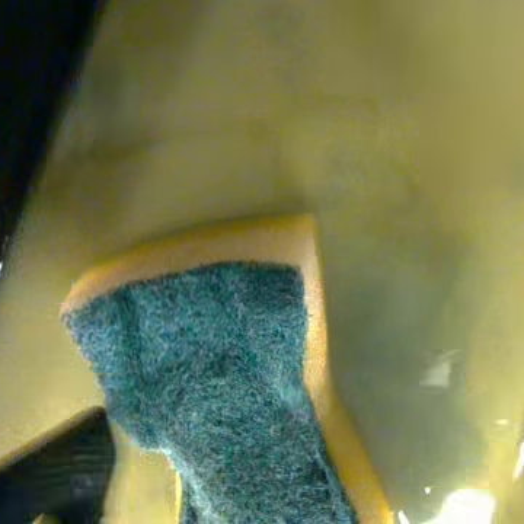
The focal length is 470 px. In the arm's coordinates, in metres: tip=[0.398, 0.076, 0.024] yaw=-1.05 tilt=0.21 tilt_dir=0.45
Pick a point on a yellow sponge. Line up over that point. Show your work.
Yellow sponge: at (217, 363)
Spot straight below the gripper: (324, 416)
Error right in the image ~ -0.020 m
Error up in the image ~ 0.015 m
Image right, in the arm's axes = (cos(yaw), sin(yaw)) = (cos(-1.05), sin(-1.05)) = (0.498, -0.867)
Image up, in the arm's axes = (-sin(yaw), cos(yaw)) = (0.867, 0.498)
Move = error right * image right + error up * image up = -0.020 * (0.498, -0.867) + 0.015 * (0.867, 0.498) = (0.003, 0.025) m
New position = tip + move = (0.398, 0.076) + (0.003, 0.025) = (0.401, 0.101) m
Distance to move = sqrt(0.003**2 + 0.025**2) = 0.025 m
Lined up to begin with (within 0.02 m)? 0.025 >= 0.02, so no
